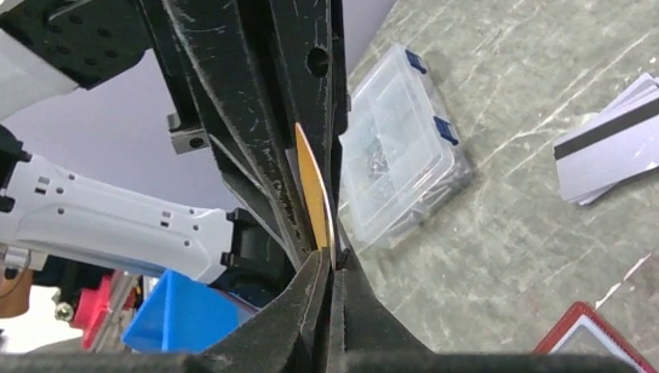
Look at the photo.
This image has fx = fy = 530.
From where the camera stands, is the surface at (619,110) or the surface at (116,153) closer?
A: the surface at (619,110)
B: the surface at (116,153)

A

quick q: the card at (315,188) under 300mm from the cam?
A: Yes
B: No

A

Give the depth of the surface at (27,95) relative to the camera.
A: 76mm
B: 154mm
C: 38mm
D: 311mm

D

What's the depth to the surface at (533,202)?
A: 55mm
B: 213mm
C: 108mm
D: 420mm

D

Need the closer of the surface at (634,283) and the surface at (109,96) to the camera.
A: the surface at (634,283)
B: the surface at (109,96)

A

How far is the surface at (533,202) located from the card at (315,188)?
A: 507mm
B: 851mm
C: 302mm

C

How far from the camera would you say the surface at (139,145) is?
A: 783mm
B: 1254mm
C: 2008mm
D: 3216mm

A

